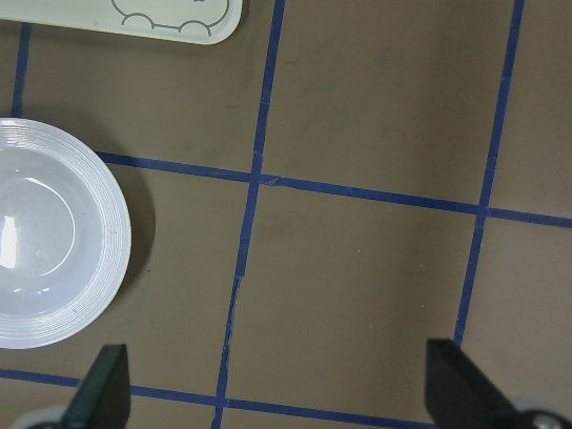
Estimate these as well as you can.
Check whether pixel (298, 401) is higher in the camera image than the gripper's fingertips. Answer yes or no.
No.
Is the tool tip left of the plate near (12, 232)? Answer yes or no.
No.
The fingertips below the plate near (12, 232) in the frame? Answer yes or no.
Yes.
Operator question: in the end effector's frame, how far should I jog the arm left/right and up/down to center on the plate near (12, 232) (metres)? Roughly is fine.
It's 0.24 m to the left and 0.03 m down in the gripper's frame.
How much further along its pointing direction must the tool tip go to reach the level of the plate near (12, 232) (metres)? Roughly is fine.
It's 0.33 m.
